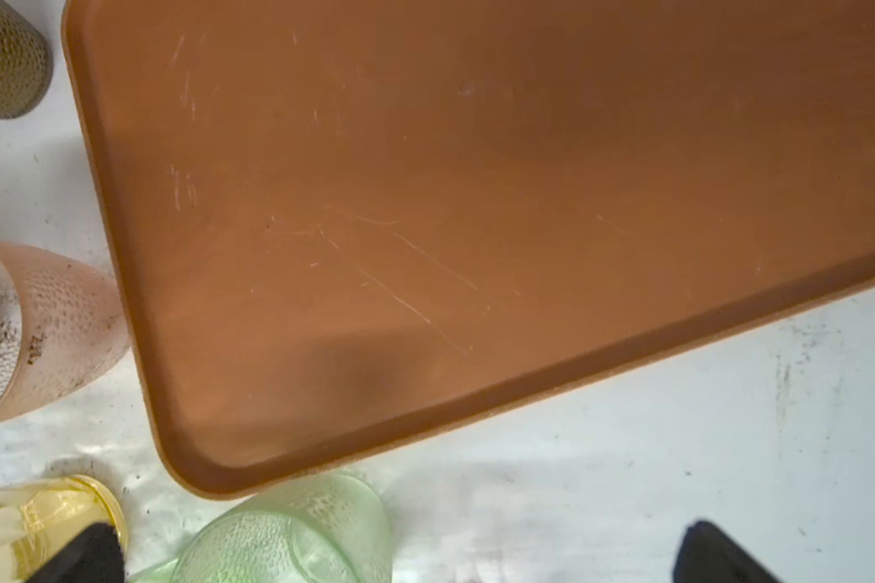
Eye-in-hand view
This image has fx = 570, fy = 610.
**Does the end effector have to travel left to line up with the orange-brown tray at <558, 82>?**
No.

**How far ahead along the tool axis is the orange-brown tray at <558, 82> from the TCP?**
19.2 centimeters.

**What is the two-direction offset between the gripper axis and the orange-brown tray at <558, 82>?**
Right by 7.3 centimeters, up by 2.7 centimeters.

